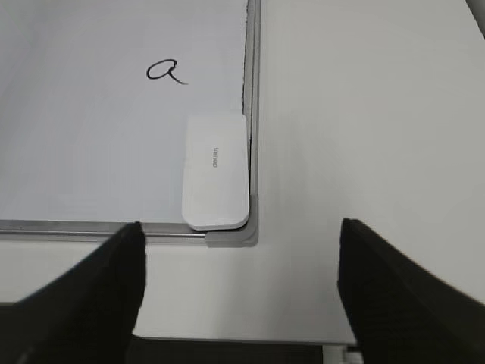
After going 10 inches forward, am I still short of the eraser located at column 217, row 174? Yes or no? No
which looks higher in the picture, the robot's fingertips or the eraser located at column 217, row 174 In the picture, the eraser located at column 217, row 174 appears higher than the robot's fingertips.
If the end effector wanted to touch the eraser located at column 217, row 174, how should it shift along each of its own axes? The hand-frame displacement from the fingertips to the eraser located at column 217, row 174 is 18 millimeters left, 76 millimeters down and 214 millimeters forward.
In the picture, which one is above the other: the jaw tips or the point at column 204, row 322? In the picture, the jaw tips are above the point at column 204, row 322.
